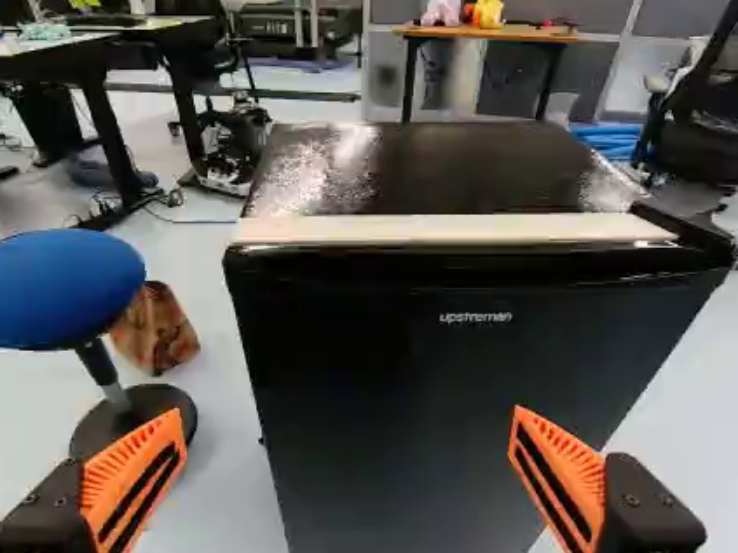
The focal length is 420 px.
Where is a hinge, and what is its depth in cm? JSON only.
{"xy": [724, 246], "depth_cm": 37.1}
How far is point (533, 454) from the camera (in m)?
0.160
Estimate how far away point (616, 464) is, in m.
0.128
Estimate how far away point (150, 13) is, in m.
2.205
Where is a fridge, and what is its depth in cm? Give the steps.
Position in the image: (416, 374)
Edge pixels: (245, 356), (676, 344)
Apparent span = sqrt((676 - 245)^2 + (356 - 344)^2) = 431 px
Actual span ≈ 45.4 cm
Depth = focal length * actual span / apparent span = 420 * 45.4 / 431 = 44.2 cm
